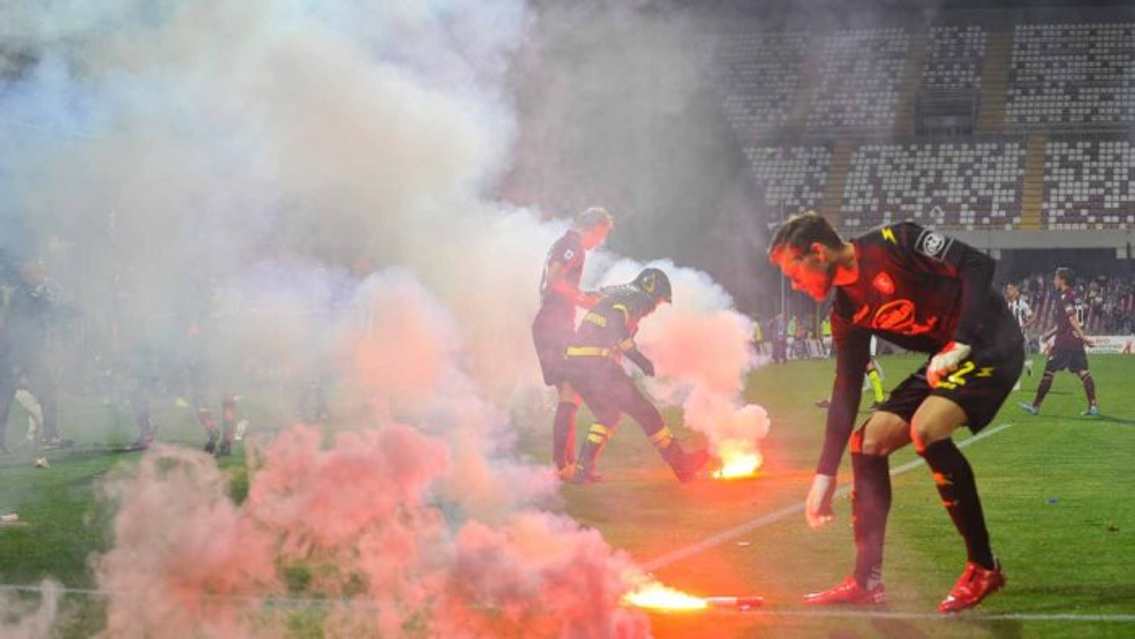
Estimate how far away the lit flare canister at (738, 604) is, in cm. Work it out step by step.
Opposite edges: (706, 602), (764, 602)
Physical size: about 26.9 cm
Size in pixels = 764 - 706 = 58 px
Focal length: about 1400 px
Depth = focal length * physical size / size in pixels = 1400 * 26.9 / 58 = 649.3 cm
